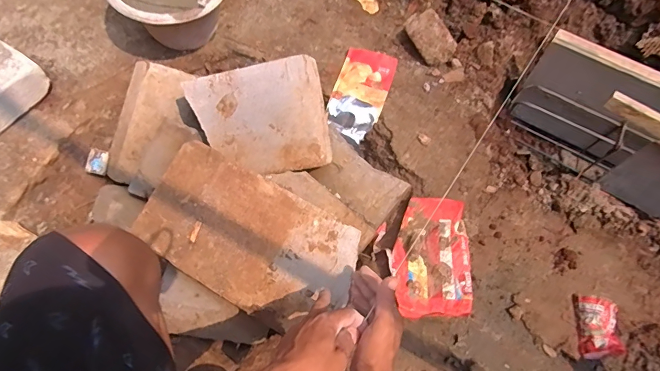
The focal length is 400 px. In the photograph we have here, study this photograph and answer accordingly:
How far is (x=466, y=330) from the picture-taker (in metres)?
0.69

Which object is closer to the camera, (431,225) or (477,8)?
(431,225)

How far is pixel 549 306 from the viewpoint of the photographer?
0.69m

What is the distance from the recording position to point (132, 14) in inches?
29.94

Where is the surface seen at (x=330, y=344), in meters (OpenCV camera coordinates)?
(0.001, 0.175, 0.439)

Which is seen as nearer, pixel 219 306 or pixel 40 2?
pixel 219 306

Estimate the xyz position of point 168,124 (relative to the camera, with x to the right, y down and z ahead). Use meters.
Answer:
(-0.311, -0.116, 0.770)

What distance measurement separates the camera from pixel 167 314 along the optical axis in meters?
0.65

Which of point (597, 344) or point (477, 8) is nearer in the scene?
point (597, 344)

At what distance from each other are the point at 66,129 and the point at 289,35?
1.679 feet

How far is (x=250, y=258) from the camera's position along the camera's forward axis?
0.64 m

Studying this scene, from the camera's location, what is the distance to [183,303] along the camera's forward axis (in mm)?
659

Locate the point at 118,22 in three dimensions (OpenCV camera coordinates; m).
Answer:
(-0.484, -0.373, 0.915)

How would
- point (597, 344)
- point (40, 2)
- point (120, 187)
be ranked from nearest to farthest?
point (597, 344) → point (120, 187) → point (40, 2)

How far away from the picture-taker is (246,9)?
955mm

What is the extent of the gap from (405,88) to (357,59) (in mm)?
127

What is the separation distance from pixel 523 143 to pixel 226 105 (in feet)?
2.25

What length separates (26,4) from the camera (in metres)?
0.91

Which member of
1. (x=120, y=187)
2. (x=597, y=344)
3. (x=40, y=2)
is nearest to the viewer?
(x=597, y=344)

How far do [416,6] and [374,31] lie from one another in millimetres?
111

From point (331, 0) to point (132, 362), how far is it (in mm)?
867

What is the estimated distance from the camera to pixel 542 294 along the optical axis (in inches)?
27.53

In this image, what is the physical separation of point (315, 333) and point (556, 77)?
2.439 ft
